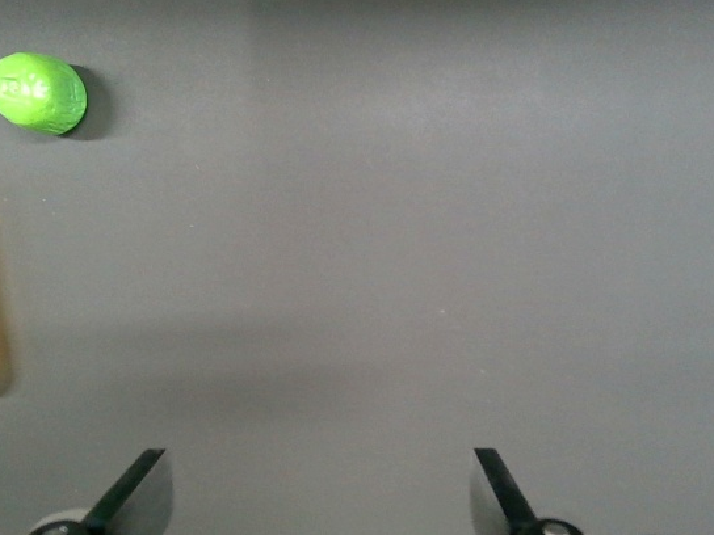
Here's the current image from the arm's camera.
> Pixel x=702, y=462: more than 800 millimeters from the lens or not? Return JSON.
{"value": false}
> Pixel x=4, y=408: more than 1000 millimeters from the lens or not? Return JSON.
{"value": false}
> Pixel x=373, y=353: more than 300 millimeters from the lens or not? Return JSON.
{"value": true}
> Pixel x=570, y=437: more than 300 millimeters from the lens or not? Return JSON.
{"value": true}
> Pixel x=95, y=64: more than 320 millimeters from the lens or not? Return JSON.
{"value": true}
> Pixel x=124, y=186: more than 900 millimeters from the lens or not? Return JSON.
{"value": false}
